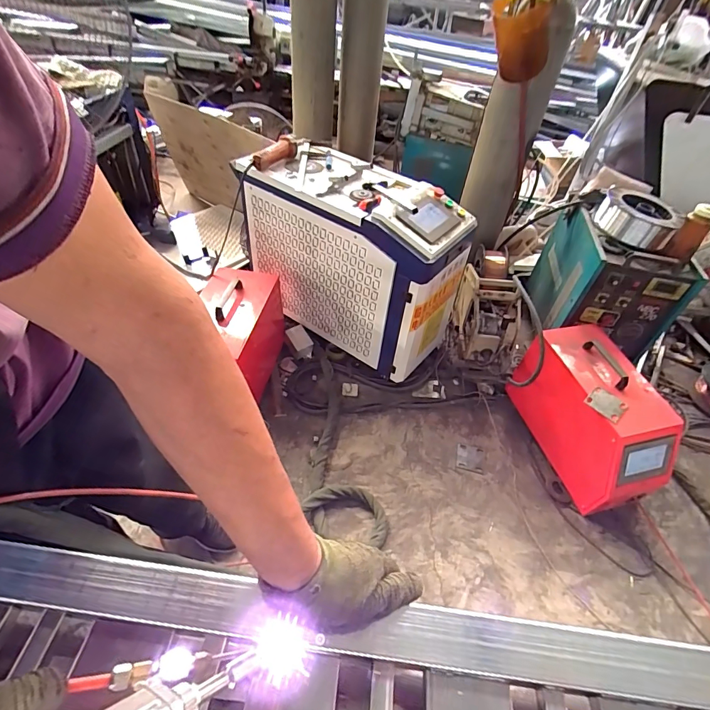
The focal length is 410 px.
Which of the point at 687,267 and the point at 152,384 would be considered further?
the point at 687,267

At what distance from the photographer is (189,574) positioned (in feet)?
1.346

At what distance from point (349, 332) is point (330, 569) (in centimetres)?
131.0

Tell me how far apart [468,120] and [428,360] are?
1.203 metres

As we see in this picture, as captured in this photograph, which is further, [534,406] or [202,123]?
[202,123]

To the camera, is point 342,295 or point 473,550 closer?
point 473,550

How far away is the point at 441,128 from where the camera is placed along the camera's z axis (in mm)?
2072

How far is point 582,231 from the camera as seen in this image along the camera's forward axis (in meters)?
1.667

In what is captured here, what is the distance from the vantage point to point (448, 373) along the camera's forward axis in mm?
1825

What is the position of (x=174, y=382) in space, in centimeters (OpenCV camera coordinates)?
(-12.9, 1.9, 29.0)

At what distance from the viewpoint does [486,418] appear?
5.395 ft

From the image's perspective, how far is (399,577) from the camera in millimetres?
412

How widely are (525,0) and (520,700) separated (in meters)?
1.797

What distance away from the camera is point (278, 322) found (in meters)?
1.760

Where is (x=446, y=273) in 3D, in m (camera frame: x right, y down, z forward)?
(0.327, -0.289, 1.443)

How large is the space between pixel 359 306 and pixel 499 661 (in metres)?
1.251

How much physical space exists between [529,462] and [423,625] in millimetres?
1297

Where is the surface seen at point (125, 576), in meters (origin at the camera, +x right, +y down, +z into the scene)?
(-0.229, 0.220, 0.404)

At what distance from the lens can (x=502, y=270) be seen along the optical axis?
1.819m

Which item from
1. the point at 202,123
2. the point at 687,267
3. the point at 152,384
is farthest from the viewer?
the point at 202,123

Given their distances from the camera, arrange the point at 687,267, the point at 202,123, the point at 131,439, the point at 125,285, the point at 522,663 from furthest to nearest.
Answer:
the point at 202,123 > the point at 687,267 > the point at 131,439 > the point at 522,663 > the point at 125,285

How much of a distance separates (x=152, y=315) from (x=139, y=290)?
0.018 m

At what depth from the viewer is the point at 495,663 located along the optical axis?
38.1cm
